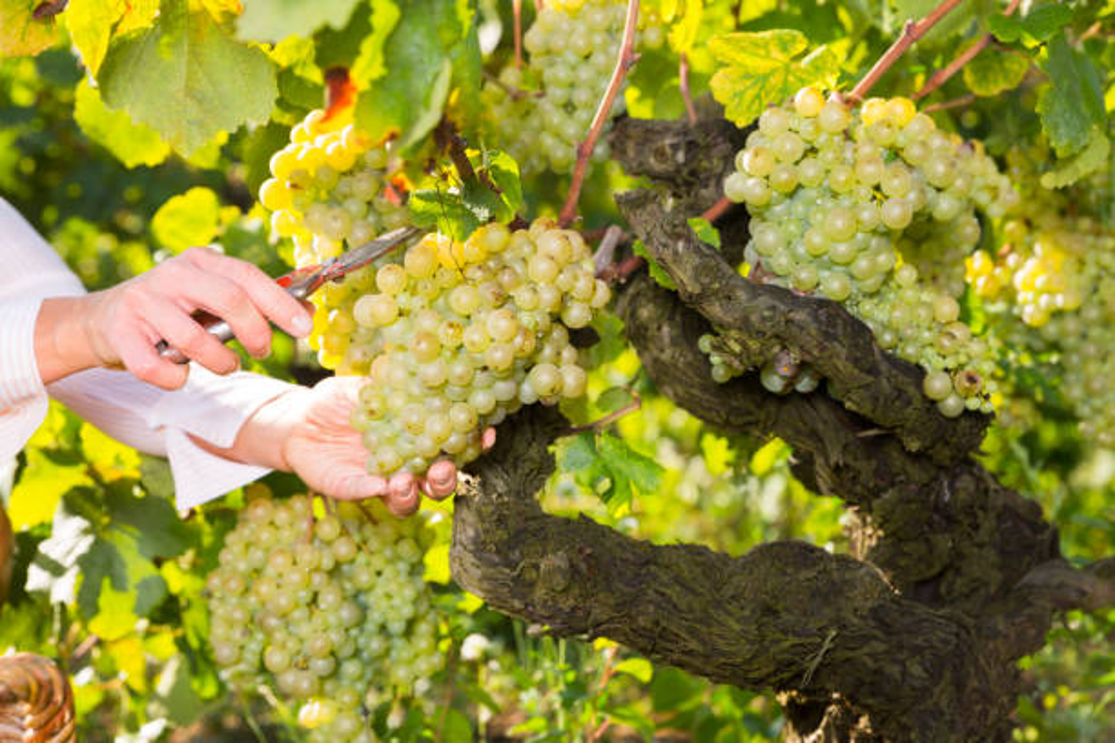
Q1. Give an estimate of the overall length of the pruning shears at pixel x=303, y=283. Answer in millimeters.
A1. Approximately 181 mm.

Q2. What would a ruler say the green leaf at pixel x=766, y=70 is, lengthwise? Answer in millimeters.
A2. Approximately 89 mm.

